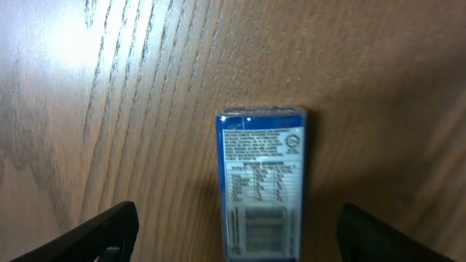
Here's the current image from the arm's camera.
> What is the forward (approach-axis) distance from the jaw tips to the blue Oreo pack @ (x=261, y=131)? Answer in centimeters. Tell me briefly.
Estimated 2 cm.
> Work out how much the end effector should move sideways and vertically to point at the blue Oreo pack. Answer in centimeters. Tell me briefly.
The offset is 1 cm right and 3 cm up.
